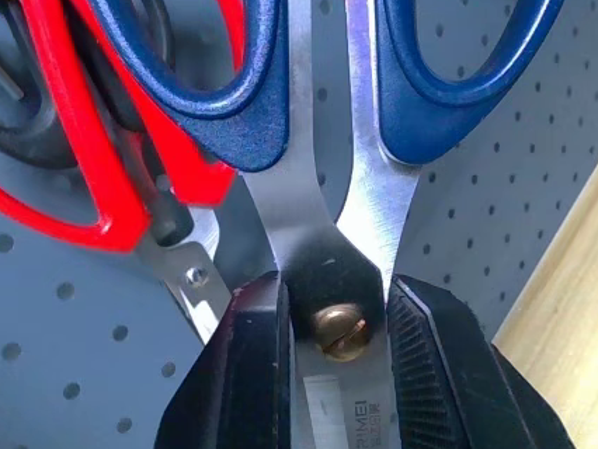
What's the depth of the surface at column 287, row 6 in this frame? Roughly is fine. Say it as you would aloud.
=> Eight centimetres
What distance separates the surface at column 350, row 278 from the surface at column 583, row 306? Roughly is fine. Say it as you would aloud.
=> Twenty-five centimetres
Which is nearer to us in this shot, the surface at column 583, row 306 or the surface at column 407, row 90?
=> The surface at column 407, row 90
From this vantage point, how far off is the surface at column 350, row 278? Roughly is fine. Say it as you would aloud.
=> Ten centimetres
